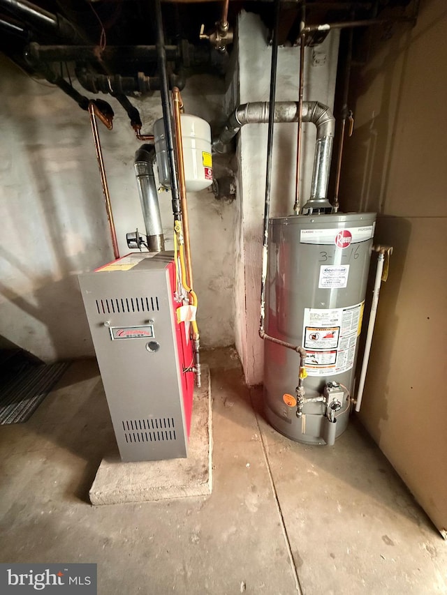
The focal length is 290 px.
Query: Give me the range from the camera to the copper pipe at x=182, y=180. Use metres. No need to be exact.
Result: 1.5m.
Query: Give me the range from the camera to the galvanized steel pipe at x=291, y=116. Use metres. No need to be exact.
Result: 1.6m.
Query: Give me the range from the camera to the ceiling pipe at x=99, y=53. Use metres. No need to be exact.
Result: 1.6m.
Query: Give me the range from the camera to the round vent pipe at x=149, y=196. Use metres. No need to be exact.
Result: 1.8m.
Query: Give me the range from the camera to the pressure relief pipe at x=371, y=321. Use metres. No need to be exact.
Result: 1.5m.
